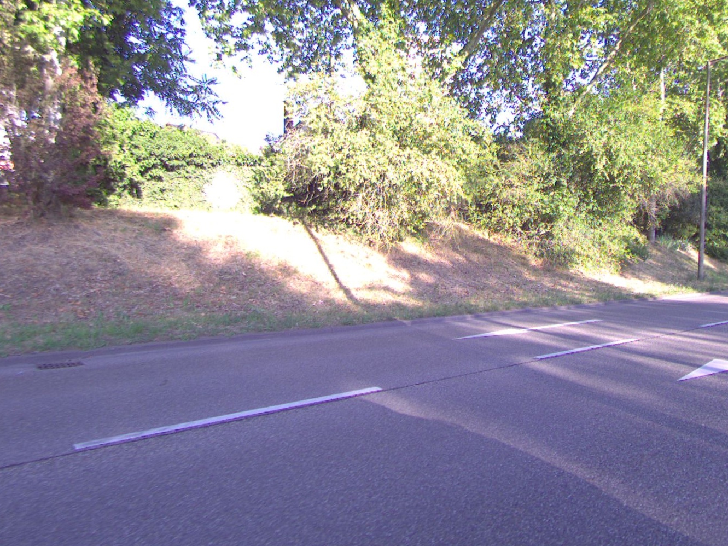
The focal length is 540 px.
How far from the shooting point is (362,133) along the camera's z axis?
1533cm

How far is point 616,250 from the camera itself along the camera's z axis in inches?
908

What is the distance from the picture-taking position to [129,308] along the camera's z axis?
10077mm

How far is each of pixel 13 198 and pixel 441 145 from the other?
37.6ft

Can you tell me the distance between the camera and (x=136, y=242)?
13.0 metres

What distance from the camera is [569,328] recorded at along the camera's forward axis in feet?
34.6

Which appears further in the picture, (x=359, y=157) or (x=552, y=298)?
(x=552, y=298)

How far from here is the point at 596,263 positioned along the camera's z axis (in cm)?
2273

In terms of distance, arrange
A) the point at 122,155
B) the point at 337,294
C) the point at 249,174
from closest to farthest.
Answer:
1. the point at 337,294
2. the point at 122,155
3. the point at 249,174

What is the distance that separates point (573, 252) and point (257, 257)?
42.3 feet

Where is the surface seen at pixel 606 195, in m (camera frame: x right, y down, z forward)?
(9.99, -3.07, 21.86)

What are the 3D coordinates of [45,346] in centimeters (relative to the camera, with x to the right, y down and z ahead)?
(-433, 95, 762)

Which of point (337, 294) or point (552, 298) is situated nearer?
point (337, 294)

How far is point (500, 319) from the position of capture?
475 inches

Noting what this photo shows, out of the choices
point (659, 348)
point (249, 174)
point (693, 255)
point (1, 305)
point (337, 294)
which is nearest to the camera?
point (659, 348)

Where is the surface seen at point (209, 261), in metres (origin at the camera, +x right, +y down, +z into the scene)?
(-3.72, -0.29, 13.30)

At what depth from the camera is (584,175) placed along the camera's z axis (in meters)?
21.7

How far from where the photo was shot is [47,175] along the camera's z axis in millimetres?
12103

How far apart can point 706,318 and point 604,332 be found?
4.05m

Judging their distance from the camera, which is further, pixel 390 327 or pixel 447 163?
pixel 447 163

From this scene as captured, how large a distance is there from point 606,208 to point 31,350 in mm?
21486

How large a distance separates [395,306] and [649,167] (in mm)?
13911

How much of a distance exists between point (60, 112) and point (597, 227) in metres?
19.3
